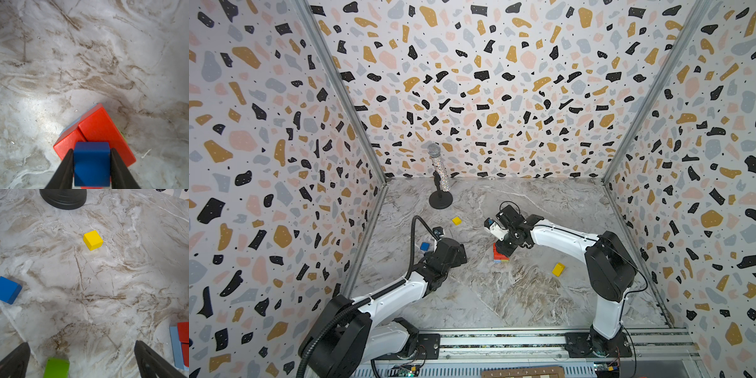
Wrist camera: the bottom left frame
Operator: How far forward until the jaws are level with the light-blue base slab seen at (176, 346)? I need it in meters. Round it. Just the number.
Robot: 0.06
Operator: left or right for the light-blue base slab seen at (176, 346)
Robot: right
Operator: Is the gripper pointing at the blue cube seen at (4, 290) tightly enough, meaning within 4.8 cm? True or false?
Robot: False.
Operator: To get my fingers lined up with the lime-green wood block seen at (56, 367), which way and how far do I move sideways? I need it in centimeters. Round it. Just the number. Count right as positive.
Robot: -3
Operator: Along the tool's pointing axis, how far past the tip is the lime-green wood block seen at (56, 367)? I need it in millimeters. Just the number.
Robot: 18
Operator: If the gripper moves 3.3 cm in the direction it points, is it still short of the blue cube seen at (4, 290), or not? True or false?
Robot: True.
